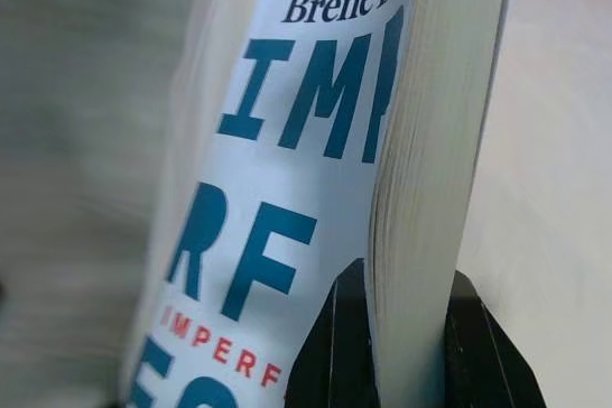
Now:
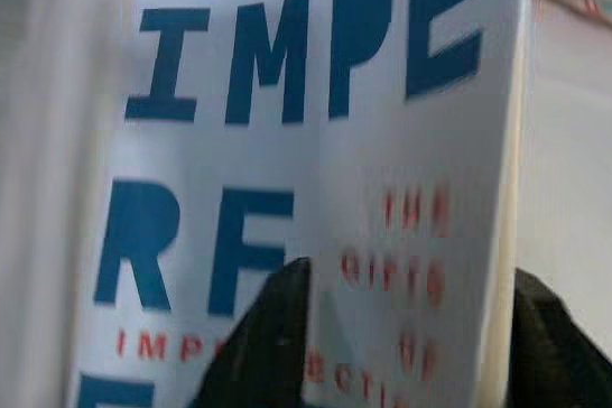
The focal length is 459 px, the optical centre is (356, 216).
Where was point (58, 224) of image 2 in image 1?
[170, 183]
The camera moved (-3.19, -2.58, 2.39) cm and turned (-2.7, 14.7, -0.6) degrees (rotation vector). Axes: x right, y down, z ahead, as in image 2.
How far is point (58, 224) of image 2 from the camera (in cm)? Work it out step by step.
Match in image 1: (170, 183)
Lens distortion: small
Without the rotation = (170, 183) rotated by (2.7, -14.7, 0.6) degrees = (12, 151)
Shift in y = 151 − 224 = -73 px
Pixels from centre = 151 − 216 = -65 px
Depth = (focal length × move down − pixels from centre × move ahead) ÷ shift = (459 × (-2.58) − (-65) × 2.39) ÷ (-73) = (-1184.22 − (-155.35)) ÷ (-73) = -1028.87 ÷ (-73) = 14.1 cm
